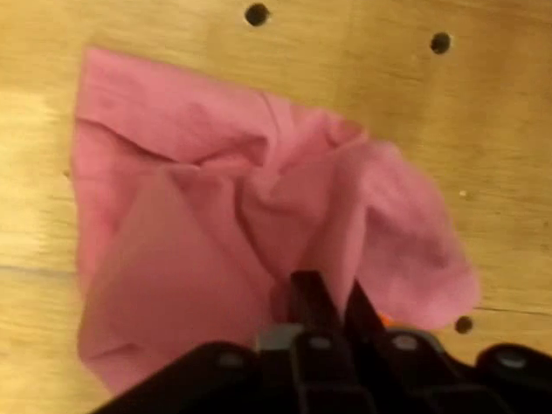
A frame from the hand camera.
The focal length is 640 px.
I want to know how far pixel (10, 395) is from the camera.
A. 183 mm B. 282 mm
B
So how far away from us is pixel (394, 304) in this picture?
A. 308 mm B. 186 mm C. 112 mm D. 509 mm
B
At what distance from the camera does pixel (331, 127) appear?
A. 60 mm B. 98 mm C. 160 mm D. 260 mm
D
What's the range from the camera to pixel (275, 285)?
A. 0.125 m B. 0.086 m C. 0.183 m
C
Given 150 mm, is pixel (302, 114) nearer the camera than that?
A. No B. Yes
A
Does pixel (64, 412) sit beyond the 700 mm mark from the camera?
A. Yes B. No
B
